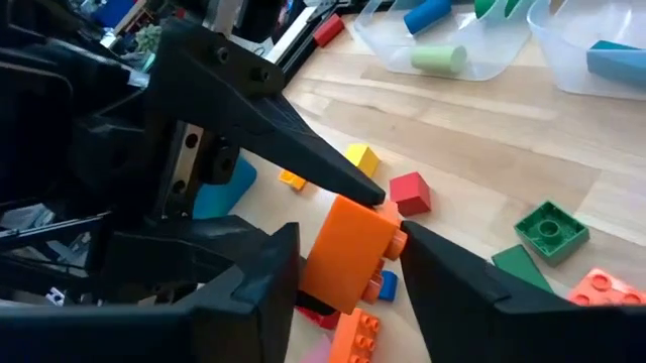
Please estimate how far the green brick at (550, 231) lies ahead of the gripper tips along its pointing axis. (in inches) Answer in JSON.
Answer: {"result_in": 4.5}
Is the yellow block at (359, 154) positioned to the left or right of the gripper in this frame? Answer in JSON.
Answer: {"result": "right"}
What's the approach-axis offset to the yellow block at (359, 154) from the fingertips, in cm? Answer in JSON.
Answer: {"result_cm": 27.3}
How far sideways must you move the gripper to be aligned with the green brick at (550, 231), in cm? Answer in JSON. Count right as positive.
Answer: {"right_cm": 15.5}
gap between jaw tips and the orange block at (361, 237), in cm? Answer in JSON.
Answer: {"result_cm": 1.6}
